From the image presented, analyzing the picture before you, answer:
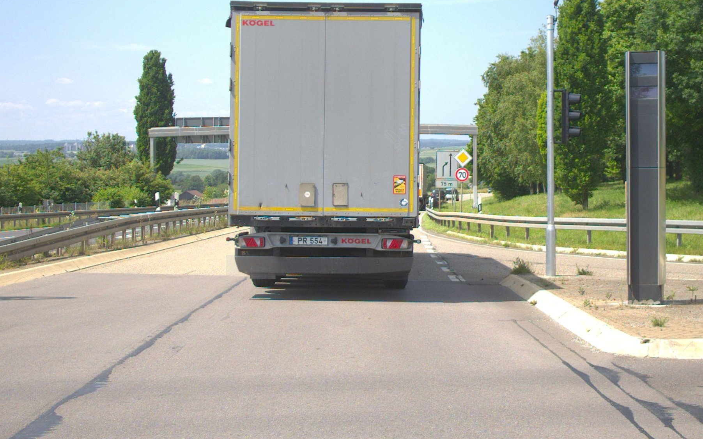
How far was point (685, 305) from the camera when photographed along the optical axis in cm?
1595

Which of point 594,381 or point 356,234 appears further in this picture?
point 356,234

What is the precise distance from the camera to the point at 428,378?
10780mm

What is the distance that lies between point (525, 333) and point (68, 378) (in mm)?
5539

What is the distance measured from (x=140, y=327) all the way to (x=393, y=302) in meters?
4.33

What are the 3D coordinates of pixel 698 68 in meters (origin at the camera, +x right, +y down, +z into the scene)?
(13.31, -5.76, 51.22)

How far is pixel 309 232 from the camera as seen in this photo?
20.8m

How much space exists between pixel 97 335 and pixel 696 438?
6.96 meters

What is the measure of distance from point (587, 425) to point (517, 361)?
313cm

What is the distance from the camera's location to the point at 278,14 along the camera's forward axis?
1728 cm

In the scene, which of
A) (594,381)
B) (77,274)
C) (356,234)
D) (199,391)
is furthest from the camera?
(77,274)

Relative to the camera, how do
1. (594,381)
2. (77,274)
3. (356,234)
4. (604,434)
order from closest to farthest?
(604,434) < (594,381) < (356,234) < (77,274)

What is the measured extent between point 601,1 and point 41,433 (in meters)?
48.1

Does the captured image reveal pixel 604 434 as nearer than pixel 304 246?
Yes

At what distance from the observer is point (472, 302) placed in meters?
18.3

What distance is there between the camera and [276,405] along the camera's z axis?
9428 mm

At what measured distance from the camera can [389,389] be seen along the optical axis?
10.1 meters

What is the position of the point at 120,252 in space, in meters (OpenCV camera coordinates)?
(-4.87, 0.70, 28.17)

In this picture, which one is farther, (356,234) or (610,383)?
(356,234)

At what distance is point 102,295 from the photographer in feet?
60.9

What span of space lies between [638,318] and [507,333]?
1.52 metres

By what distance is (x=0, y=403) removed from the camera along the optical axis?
9.40 metres

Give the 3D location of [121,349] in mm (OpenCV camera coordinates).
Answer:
(-2121, 1194, 12319)
